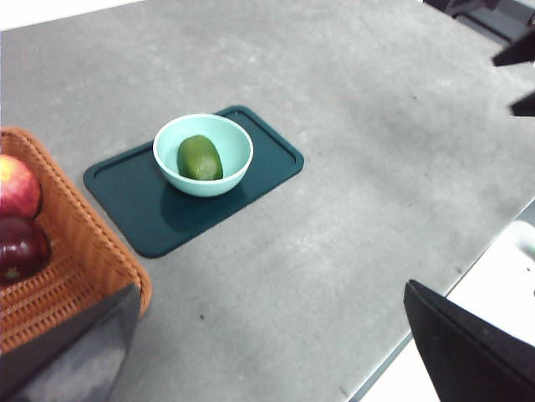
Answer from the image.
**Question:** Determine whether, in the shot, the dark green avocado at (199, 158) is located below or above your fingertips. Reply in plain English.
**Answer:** In the shot, the dark green avocado at (199, 158) is above the fingertips.

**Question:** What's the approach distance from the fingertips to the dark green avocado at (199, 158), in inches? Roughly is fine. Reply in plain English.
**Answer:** Counting only the direction the gripper points, the dark green avocado at (199, 158) is ahead of the jaw tips by 14 in.

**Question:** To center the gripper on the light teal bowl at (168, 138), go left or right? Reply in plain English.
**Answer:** In the photo, the light teal bowl at (168, 138) is found to the left of the gripper.

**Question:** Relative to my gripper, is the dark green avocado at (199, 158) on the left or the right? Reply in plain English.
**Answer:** The dark green avocado at (199, 158) lies to the gripper's left.

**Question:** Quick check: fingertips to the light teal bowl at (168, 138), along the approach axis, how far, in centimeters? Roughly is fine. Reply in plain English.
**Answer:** To be level with the light teal bowl at (168, 138), the gripper must still advance 38 cm.

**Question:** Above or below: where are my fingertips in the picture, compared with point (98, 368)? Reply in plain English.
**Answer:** The fingertips appear above point (98, 368) in the picture.

